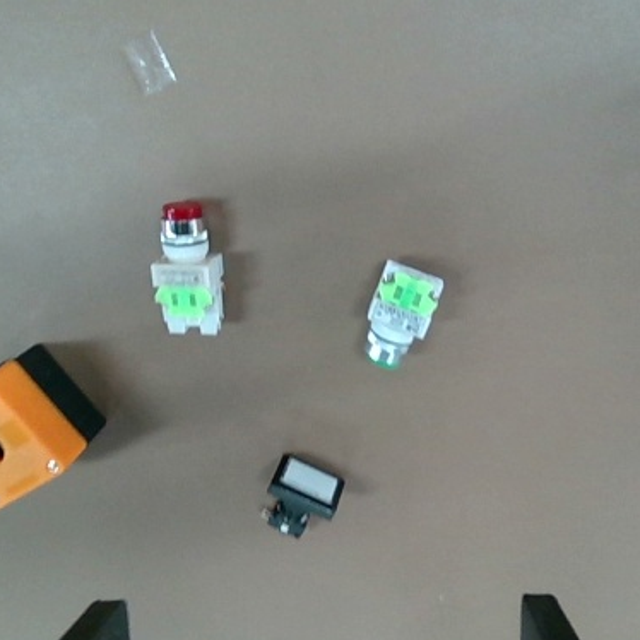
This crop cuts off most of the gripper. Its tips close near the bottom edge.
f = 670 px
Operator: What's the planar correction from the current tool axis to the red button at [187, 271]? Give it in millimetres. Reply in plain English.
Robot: The gripper should go 103 millimeters to the left and 96 millimeters up.
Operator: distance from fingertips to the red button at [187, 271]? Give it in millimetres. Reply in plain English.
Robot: 287 millimeters in a straight line.
